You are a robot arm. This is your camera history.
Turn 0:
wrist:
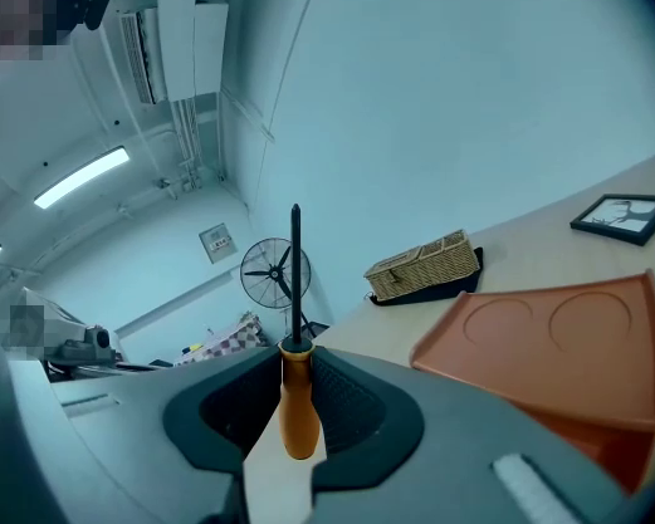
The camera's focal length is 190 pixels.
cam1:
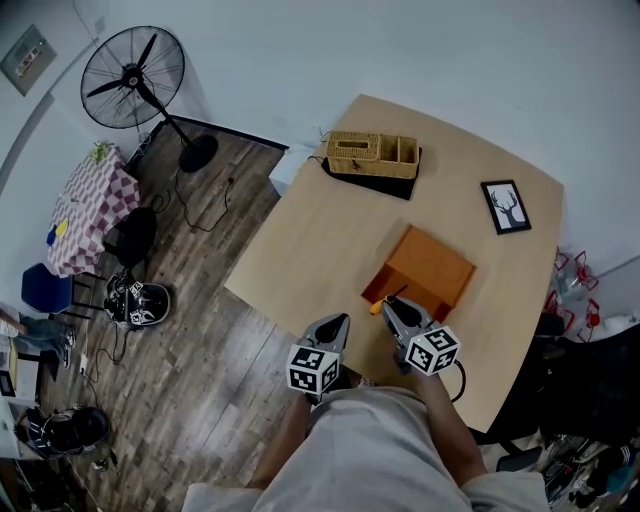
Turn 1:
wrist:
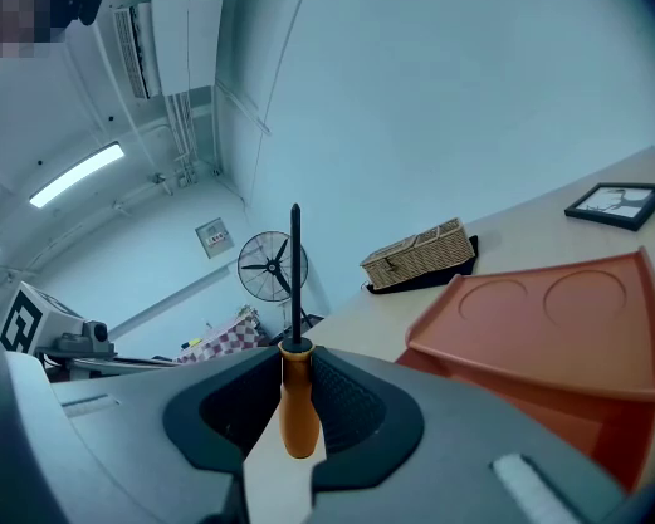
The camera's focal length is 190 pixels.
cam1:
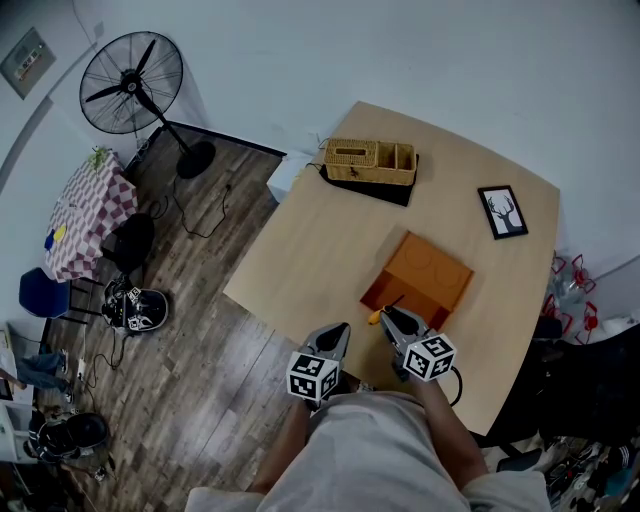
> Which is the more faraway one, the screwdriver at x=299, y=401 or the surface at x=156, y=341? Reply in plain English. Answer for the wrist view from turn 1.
Probably the surface at x=156, y=341.
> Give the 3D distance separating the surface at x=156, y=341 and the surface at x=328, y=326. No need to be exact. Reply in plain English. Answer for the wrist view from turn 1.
I'd say 10ft.
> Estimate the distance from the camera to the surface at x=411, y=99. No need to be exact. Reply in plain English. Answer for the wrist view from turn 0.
Close to 2ft.
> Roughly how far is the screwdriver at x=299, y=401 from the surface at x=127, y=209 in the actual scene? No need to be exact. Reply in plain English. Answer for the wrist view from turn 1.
I'd say 12ft.
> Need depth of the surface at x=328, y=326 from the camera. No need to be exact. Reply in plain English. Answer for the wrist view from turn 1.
Roughly 2ft.
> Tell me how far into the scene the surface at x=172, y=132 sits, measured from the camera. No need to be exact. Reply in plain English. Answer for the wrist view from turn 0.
About 5ft from the camera.
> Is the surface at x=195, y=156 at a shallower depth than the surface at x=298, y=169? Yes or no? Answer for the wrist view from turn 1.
no
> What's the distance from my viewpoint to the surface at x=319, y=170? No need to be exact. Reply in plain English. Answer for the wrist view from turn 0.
Its depth is about 4ft.
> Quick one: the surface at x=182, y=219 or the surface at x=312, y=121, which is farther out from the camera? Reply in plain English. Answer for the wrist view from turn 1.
The surface at x=182, y=219 is more distant.
